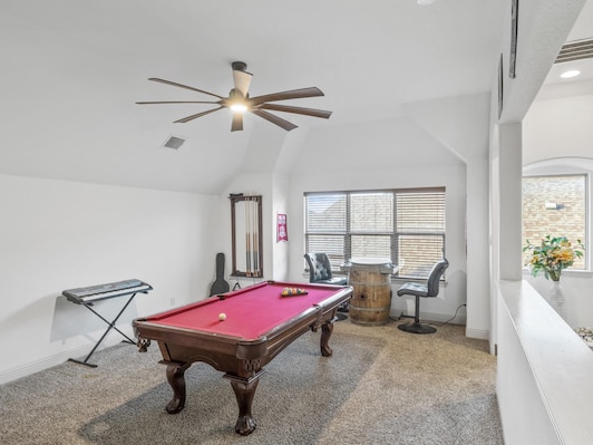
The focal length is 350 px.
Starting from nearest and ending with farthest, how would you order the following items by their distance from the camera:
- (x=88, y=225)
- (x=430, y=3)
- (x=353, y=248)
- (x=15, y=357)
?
(x=430, y=3), (x=15, y=357), (x=88, y=225), (x=353, y=248)

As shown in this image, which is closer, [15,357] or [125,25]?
[125,25]

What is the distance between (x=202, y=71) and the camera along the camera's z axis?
340cm

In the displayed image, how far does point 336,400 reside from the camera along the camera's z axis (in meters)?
2.93

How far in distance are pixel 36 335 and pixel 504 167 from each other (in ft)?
15.2

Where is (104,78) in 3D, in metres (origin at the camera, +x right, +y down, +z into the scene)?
(-1.68, -1.26, 3.16)

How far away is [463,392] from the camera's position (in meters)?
3.05

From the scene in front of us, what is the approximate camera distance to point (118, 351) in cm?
415

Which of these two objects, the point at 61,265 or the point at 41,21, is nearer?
the point at 41,21

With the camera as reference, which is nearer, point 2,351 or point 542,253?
point 2,351

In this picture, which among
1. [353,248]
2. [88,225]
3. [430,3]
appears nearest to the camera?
[430,3]

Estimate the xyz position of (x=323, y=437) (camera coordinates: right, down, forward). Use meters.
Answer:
(0.19, 1.50, 2.45)

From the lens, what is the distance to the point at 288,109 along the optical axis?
3.11m

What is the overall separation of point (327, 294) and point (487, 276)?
7.02 feet

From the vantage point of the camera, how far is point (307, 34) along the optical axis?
109 inches

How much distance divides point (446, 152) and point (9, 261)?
5.35 metres

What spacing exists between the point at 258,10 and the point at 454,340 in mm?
4127

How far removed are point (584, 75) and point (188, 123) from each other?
4121mm

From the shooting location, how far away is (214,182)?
5879mm

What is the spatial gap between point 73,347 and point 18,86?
8.91 ft

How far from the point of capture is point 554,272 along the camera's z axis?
402 centimetres

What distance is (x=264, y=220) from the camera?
5928 millimetres

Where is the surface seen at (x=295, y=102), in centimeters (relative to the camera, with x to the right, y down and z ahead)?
(0, -146, 430)
